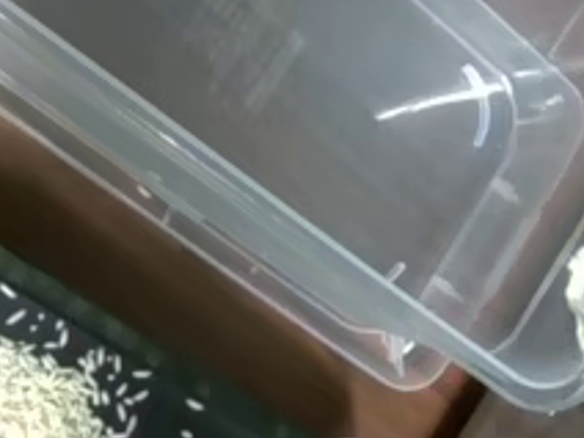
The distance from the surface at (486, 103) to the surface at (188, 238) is 0.13 m.
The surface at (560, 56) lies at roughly 0.35 m from the camera.
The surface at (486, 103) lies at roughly 0.37 m from the camera.
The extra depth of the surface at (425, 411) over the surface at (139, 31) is 0.05 m.
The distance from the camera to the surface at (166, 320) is 0.32 m.
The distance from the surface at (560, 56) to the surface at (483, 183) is 0.05 m.
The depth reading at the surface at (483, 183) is 0.37 m.
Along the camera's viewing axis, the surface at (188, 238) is 0.32 m out.
